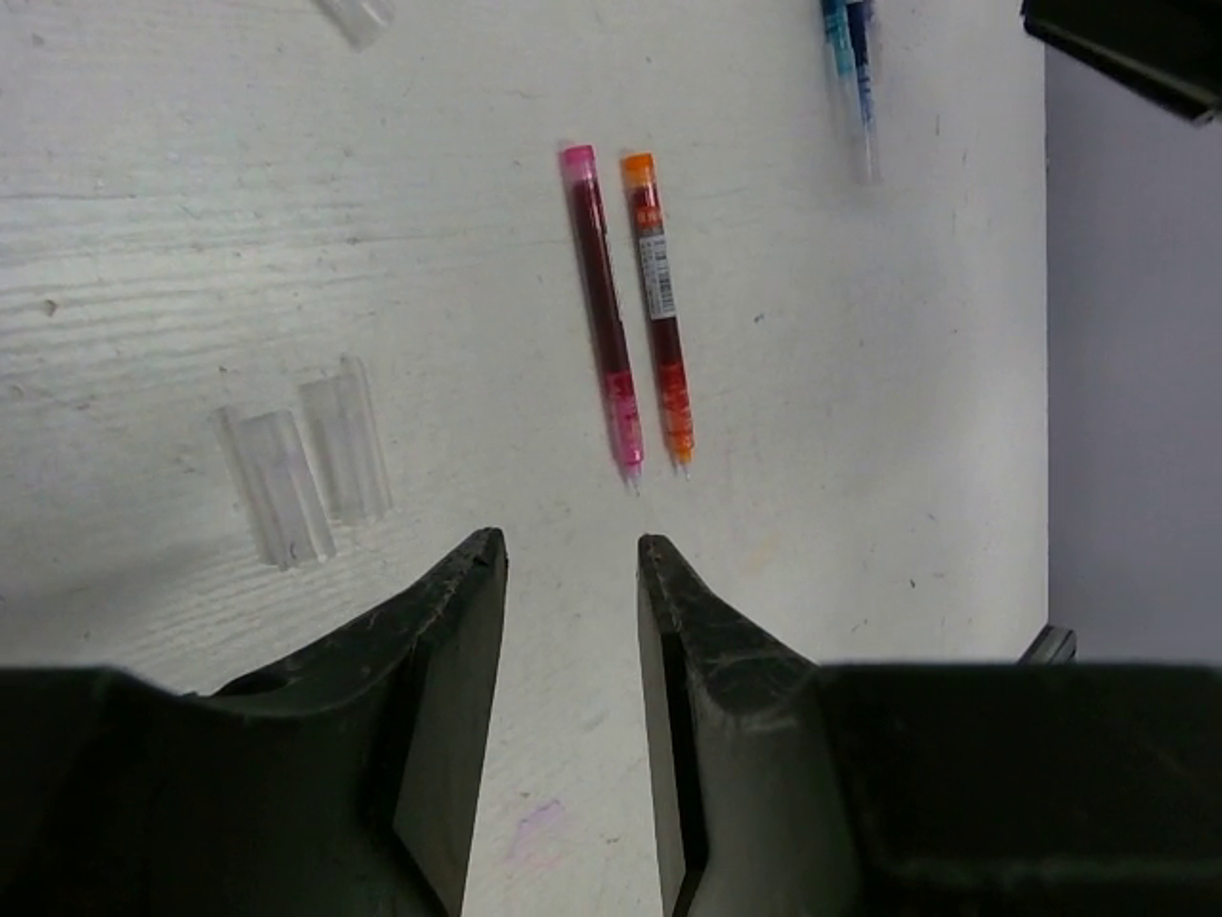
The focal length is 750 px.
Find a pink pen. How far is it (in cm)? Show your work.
Position in the image: (579, 157)
Opposite edges: (576, 148), (634, 485)
Apparent size = sqrt((634 - 576)**2 + (485 - 148)**2) = 342 px
True size ~ 12.1 cm
Distance = focal length * true size / apparent size = 750 * 12.1 / 342 = 26.5 cm
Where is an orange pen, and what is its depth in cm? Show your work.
Position in the image: (638, 167)
Opposite edges: (637, 155), (686, 474)
Apparent size = sqrt((686 - 637)**2 + (474 - 155)**2) = 323 px
True size ~ 12.2 cm
Distance = focal length * true size / apparent size = 750 * 12.2 / 323 = 28.3 cm
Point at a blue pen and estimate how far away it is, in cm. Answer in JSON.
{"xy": [860, 42], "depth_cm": 36.3}
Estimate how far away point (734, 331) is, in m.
0.321
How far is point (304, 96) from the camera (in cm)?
18.9
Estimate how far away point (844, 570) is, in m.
0.408
